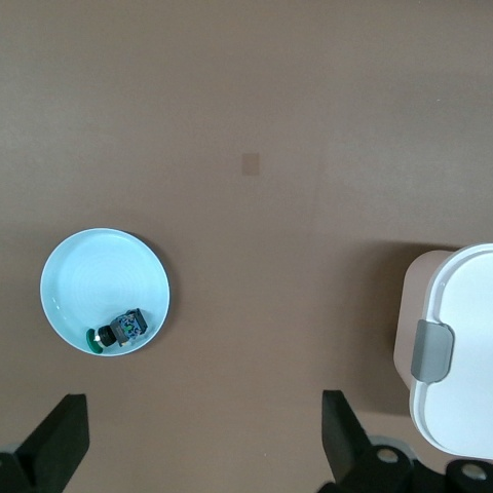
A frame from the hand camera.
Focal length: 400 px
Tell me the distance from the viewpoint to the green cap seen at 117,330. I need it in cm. 55.4
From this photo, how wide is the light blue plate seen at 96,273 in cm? 18.7
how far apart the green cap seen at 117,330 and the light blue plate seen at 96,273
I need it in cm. 8.8
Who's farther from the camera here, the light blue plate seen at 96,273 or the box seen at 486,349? light blue plate
